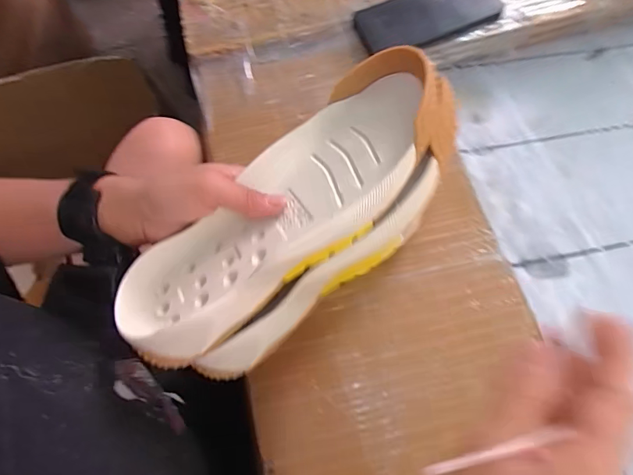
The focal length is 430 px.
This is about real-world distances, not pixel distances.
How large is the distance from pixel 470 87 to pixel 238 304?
445mm

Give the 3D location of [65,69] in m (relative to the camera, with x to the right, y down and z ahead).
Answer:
(-0.501, -0.335, 0.855)

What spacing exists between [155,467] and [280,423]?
0.118 m

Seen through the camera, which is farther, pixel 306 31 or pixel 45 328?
pixel 306 31

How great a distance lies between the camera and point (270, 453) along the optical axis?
1.173 feet

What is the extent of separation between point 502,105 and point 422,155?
0.340 meters

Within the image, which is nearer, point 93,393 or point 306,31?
point 93,393

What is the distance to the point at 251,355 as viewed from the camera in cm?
27.9

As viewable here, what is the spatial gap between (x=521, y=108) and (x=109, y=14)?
5.651ft

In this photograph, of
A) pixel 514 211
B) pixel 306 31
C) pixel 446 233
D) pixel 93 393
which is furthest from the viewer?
pixel 306 31

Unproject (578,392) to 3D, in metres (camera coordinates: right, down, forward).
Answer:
(0.118, 0.070, 0.194)

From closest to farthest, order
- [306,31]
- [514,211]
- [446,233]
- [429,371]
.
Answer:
1. [429,371]
2. [446,233]
3. [514,211]
4. [306,31]

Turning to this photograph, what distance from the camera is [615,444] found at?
6.93 inches

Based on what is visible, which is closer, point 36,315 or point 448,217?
point 36,315

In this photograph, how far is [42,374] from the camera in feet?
0.831

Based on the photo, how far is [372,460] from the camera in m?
0.348

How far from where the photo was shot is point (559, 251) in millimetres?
441

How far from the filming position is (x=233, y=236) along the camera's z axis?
29.1 cm

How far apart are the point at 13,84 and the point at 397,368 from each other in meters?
0.941

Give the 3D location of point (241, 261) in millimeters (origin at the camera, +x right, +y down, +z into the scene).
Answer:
(-48, 15, 274)

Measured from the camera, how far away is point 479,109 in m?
0.530

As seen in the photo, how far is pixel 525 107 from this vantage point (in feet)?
1.723

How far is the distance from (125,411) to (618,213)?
49.7 centimetres
